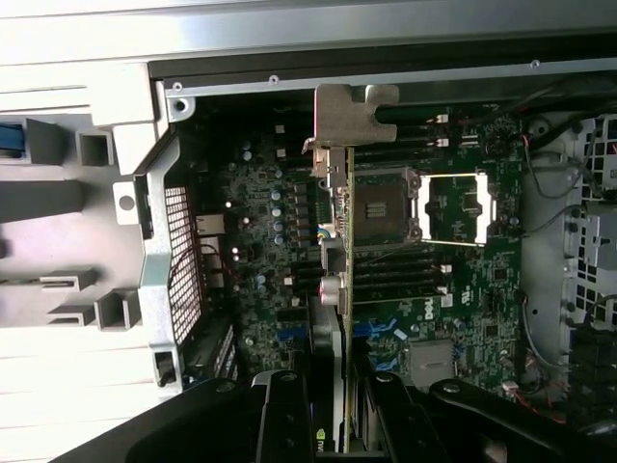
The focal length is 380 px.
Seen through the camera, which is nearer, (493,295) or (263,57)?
(263,57)

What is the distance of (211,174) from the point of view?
1.143 ft

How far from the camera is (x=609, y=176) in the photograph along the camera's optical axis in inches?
13.21

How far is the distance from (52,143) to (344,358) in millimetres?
345

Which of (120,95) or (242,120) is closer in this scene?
(120,95)

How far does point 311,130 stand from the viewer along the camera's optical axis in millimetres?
341

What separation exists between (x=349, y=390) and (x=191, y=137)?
0.182m

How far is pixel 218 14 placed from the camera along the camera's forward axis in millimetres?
344

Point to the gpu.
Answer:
(333, 280)

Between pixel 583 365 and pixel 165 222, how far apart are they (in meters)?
0.357

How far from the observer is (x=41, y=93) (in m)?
0.352

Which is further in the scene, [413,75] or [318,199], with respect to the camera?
[318,199]

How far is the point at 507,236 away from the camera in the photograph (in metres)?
0.366

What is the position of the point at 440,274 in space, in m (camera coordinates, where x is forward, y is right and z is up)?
(0.360, 0.126, -0.036)

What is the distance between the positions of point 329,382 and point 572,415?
0.335 metres

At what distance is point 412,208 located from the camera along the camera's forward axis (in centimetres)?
35.4

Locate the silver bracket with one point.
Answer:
[355,111]

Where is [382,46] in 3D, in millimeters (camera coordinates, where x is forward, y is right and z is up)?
(194, 38, 97)

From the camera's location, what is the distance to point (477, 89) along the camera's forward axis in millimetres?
290
